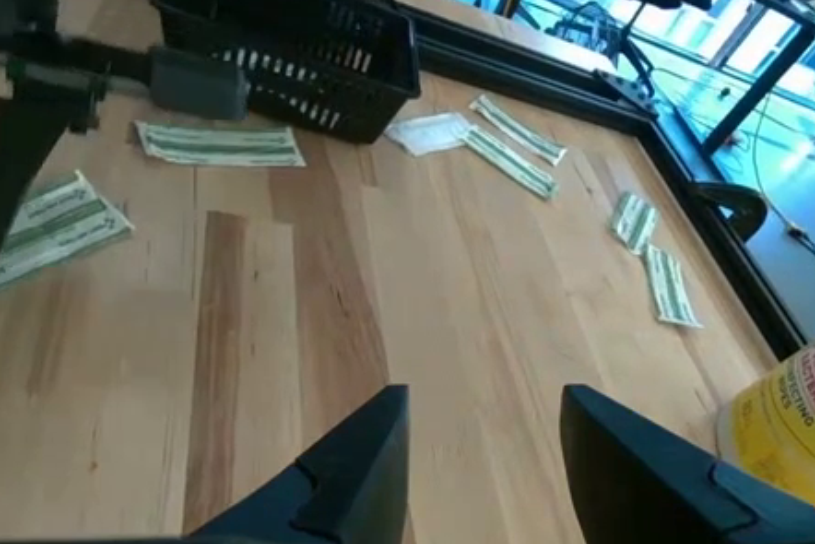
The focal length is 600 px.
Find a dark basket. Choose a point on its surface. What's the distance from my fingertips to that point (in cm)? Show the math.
Where the fingertips would meet: pixel (497, 406), depth ≈ 10.9 cm
Dark basket: pixel (312, 93), depth ≈ 36.1 cm
Forward = object depth − fingertip depth = 36.1 − 10.9 = 25.2 cm
Right of the fingertips ≈ -8.7 cm
Down from the fingertips ≈ -14.7 cm
Total distance = √(forward² + right² + down²) = √(25.2² + (-8.7)² + (-14.7)²) = 30.4 cm
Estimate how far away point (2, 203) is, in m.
0.212
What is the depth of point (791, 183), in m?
3.396
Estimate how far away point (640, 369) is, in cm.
37.1
